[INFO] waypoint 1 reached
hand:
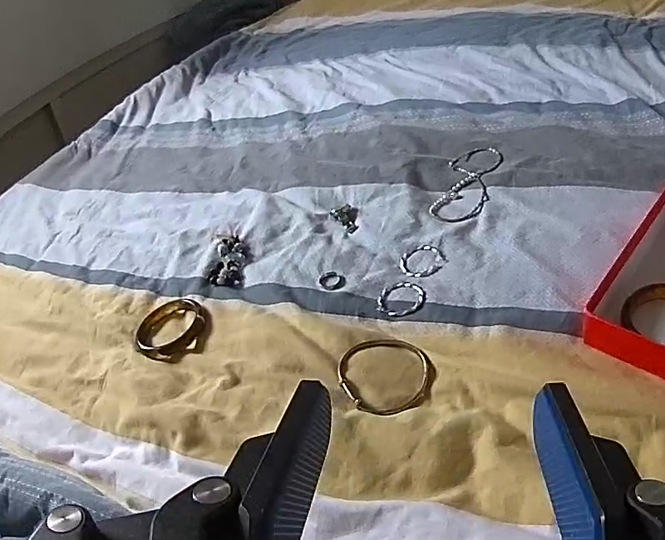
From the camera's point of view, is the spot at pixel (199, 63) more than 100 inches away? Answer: No
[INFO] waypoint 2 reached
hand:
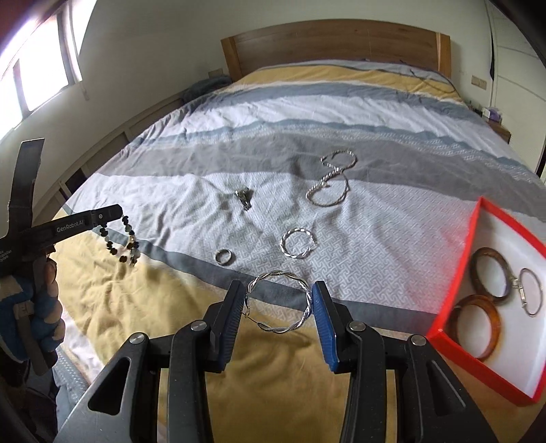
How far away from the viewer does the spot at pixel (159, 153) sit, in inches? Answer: 22.1 inches
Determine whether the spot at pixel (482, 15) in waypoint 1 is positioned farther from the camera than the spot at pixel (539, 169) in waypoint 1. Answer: Yes
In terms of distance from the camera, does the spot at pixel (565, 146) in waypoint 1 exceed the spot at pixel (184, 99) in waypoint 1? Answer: No
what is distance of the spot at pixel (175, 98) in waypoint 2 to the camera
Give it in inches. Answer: 58.3 inches
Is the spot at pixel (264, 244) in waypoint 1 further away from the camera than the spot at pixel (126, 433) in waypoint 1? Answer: Yes
